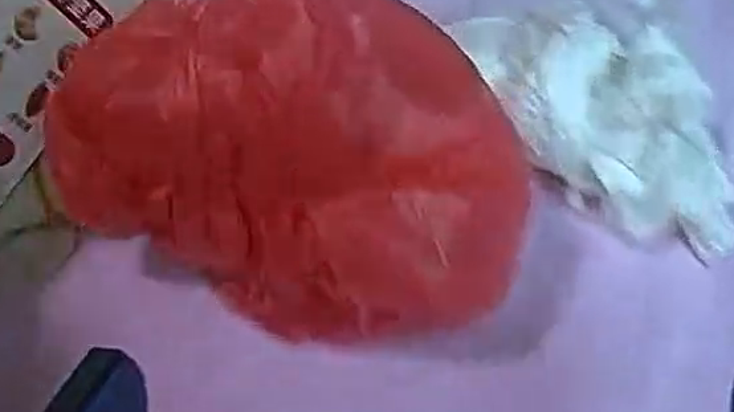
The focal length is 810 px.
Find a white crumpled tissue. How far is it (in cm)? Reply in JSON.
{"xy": [614, 111], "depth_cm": 17.4}
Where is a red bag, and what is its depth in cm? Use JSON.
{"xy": [296, 138], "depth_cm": 13.8}
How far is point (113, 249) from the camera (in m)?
0.19
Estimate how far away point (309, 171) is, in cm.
13.9
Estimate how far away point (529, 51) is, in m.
0.18
